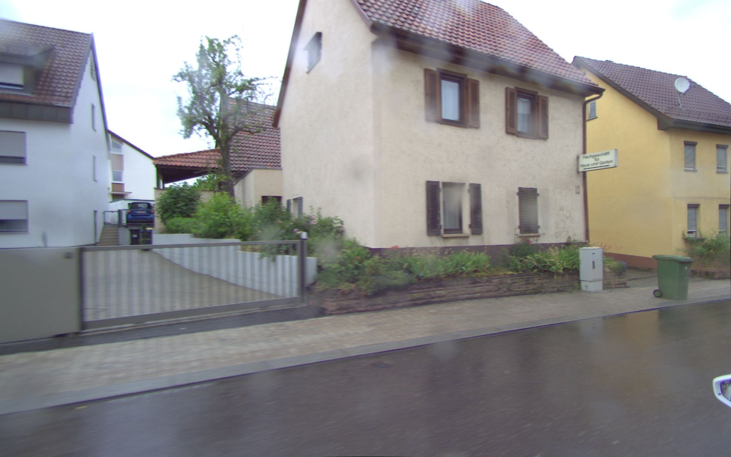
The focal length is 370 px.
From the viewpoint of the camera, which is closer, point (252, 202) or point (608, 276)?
point (608, 276)

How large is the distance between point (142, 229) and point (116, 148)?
84.1 ft

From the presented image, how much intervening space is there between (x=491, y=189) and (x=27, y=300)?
31.6 feet

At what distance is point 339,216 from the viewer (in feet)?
32.1

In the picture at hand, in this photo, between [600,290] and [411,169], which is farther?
[600,290]

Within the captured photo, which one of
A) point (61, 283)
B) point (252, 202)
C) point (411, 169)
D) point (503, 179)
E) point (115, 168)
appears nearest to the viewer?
point (61, 283)

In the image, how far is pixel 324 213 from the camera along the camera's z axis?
35.2 feet

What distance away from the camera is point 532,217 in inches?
428

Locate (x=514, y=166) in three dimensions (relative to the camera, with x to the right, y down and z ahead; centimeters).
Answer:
(410, -175, 1053)

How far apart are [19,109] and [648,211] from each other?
2639 centimetres

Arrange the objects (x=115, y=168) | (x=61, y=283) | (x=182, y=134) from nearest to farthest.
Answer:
(x=61, y=283)
(x=182, y=134)
(x=115, y=168)

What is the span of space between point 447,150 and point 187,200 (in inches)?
492

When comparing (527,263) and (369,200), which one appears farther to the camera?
(527,263)

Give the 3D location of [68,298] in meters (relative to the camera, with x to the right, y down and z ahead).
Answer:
(-4.21, 0.90, 5.26)

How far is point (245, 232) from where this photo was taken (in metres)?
10.9

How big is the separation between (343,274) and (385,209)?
1.95 metres

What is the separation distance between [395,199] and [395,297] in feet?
7.29

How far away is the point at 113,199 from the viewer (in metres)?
31.8

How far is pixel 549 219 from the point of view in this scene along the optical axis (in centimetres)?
1122

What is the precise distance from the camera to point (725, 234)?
46.2ft

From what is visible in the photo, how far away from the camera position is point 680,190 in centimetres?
1503

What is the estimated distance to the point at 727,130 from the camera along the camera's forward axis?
51.7 ft

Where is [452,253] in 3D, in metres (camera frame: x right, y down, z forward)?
(1.99, 0.52, 8.90)
